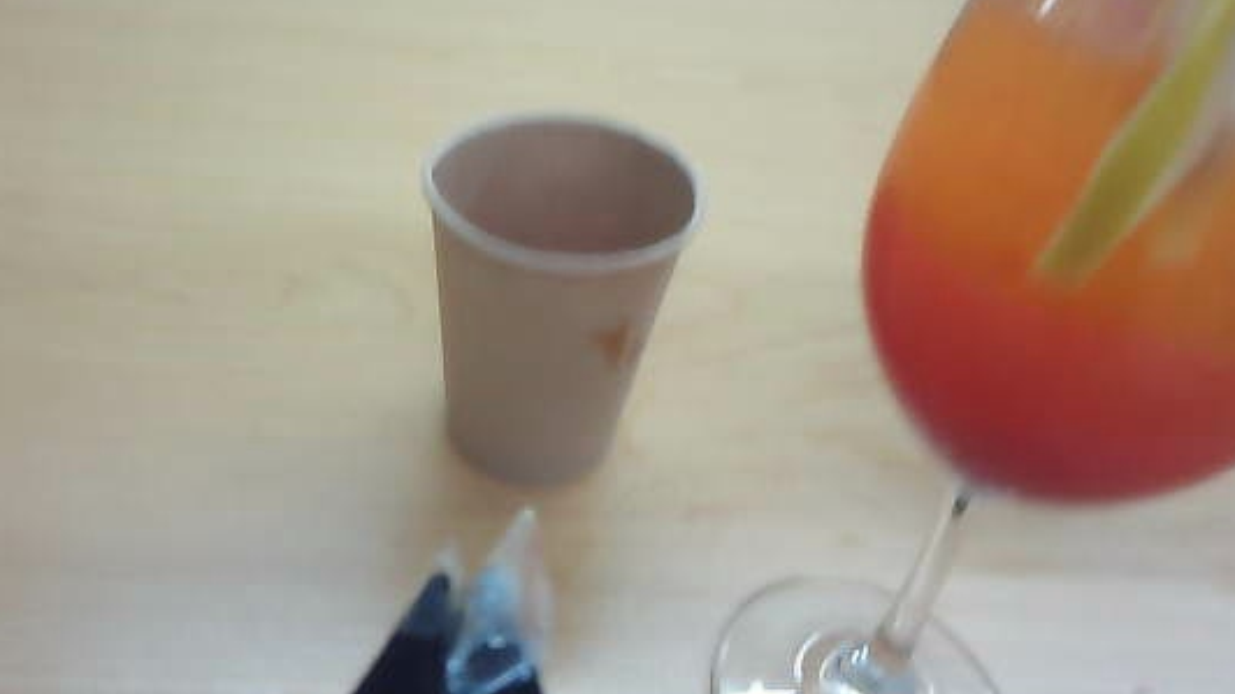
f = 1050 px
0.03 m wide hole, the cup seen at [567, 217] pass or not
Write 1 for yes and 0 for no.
0
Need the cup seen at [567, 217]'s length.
I'd say 0.106 m.
